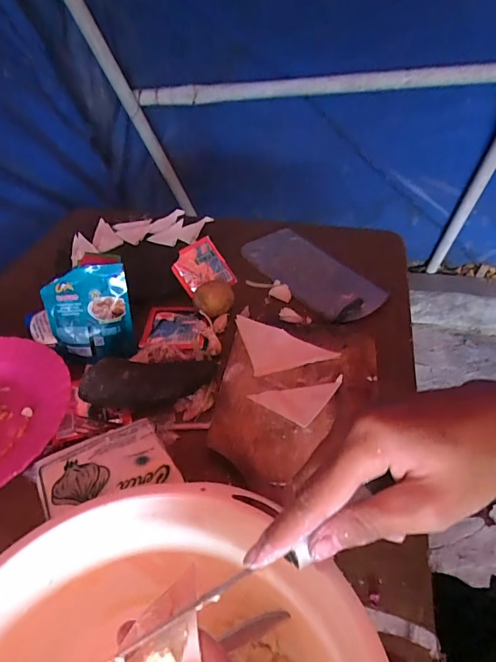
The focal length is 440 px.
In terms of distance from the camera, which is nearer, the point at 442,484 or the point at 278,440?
the point at 442,484

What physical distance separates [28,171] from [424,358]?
1394 mm

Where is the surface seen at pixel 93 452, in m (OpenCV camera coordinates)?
(-0.135, 0.106, 0.383)

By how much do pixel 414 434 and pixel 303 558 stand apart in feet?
0.28

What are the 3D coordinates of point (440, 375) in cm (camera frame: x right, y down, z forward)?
(68.1, 15.8, 155.5)

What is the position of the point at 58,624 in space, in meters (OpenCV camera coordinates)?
(-0.126, 0.195, 0.292)

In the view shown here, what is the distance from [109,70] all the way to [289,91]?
1.525 feet

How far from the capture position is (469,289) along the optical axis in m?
1.65

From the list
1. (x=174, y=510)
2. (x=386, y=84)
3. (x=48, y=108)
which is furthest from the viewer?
(x=386, y=84)

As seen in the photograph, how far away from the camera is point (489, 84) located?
1132mm

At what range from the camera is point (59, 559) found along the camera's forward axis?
0.28 meters

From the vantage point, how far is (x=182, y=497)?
0.29 metres

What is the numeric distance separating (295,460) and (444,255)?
1.49 meters

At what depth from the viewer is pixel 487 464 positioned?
0.681 ft

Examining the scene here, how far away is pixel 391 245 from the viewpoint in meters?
0.67

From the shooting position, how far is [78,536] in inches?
11.21

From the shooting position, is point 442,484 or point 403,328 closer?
point 442,484

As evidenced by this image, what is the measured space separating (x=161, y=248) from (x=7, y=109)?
619 mm

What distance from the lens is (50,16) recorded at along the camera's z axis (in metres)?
0.95

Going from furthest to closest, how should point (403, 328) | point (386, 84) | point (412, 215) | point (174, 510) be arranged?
point (412, 215) → point (386, 84) → point (403, 328) → point (174, 510)

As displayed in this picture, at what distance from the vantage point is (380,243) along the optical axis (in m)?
0.68

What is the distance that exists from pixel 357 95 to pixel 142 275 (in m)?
0.84

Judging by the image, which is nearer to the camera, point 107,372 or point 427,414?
point 427,414
